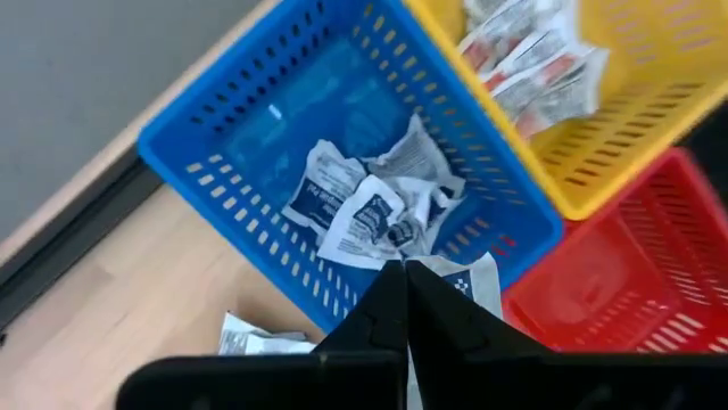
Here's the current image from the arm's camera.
**Question:** Estimate the distance between the camera and the surface at [339, 234].
**Answer:** 18.1 cm

**Question:** What depth does the camera see the surface at [609, 142] at?
**Answer:** 18.3 cm

**Question:** Tell me which of the surface at [446, 322] and the surface at [441, 25] sits nearer to the lens.
**Answer:** the surface at [446, 322]

